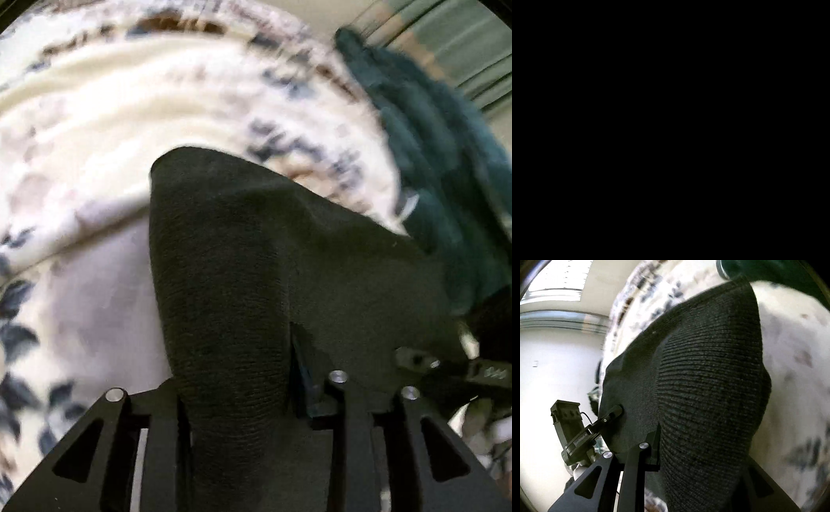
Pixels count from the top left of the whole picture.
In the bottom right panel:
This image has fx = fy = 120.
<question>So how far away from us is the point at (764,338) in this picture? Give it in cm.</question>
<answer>The camera is 8.7 cm from the point at (764,338).</answer>
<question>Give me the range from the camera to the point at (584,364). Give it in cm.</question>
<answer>The depth is 151.2 cm.</answer>
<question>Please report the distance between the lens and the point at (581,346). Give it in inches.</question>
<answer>The camera is 57.0 in from the point at (581,346).</answer>
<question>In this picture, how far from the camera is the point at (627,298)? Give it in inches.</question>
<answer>I'd say 15.7 in.</answer>
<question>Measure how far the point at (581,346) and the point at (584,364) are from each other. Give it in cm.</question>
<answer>34.8 cm or so.</answer>
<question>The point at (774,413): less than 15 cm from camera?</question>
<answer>Yes</answer>
